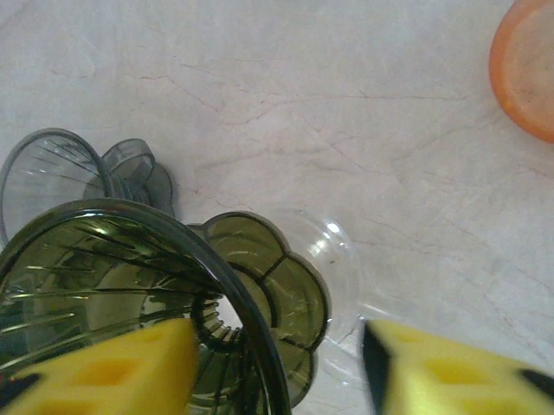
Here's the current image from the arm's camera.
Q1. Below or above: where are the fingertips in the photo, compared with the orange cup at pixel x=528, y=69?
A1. below

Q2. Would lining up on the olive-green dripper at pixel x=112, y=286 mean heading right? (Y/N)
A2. N

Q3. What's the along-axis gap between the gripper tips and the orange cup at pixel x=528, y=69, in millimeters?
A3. 146 mm

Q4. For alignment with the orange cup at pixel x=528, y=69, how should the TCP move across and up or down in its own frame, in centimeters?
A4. 14.8 cm to the right and 5.8 cm up

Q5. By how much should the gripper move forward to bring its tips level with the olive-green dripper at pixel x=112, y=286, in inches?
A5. 1.3 in

